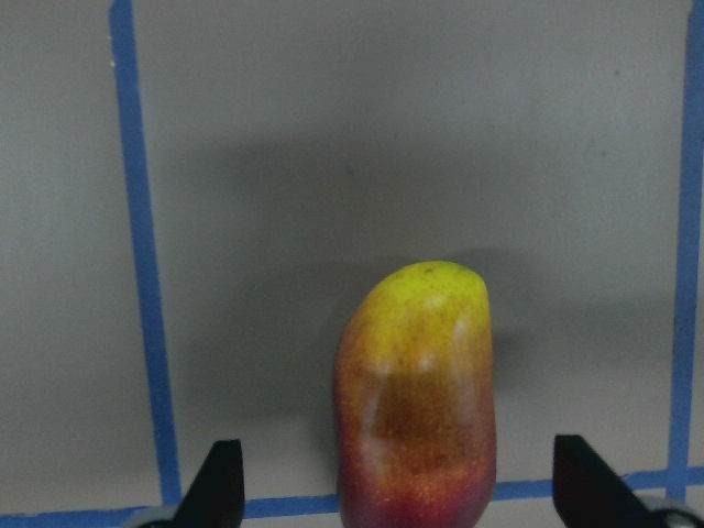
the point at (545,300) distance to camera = 0.23 m
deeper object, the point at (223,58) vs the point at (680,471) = The point at (680,471)
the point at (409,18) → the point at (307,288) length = 0.12 m
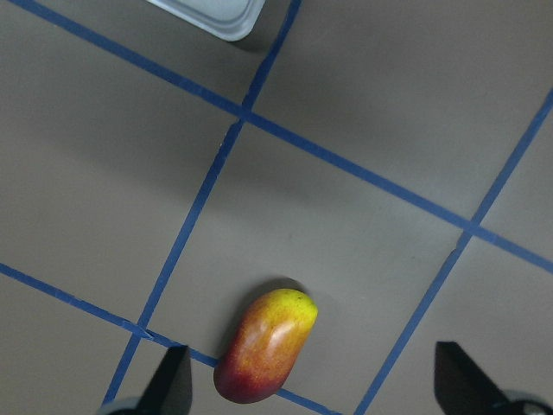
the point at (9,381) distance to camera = 0.41 m
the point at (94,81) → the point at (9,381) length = 0.32 m
